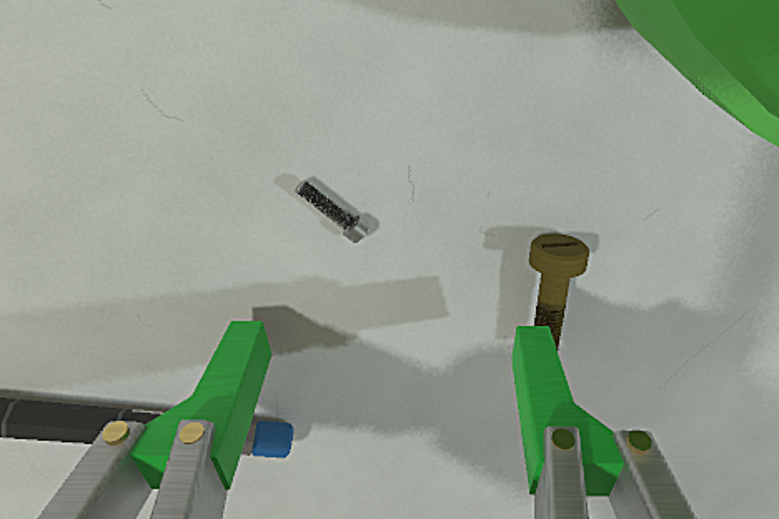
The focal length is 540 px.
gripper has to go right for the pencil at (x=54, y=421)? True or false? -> False
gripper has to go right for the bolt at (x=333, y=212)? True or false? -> False
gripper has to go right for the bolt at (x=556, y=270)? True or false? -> True
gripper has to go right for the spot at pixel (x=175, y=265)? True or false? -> False
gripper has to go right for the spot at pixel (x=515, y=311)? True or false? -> True
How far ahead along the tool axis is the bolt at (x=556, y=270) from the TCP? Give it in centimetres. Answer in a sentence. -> Looking down the gripper's axis, the fingertips are behind the bolt at (x=556, y=270) by 1.1 cm.
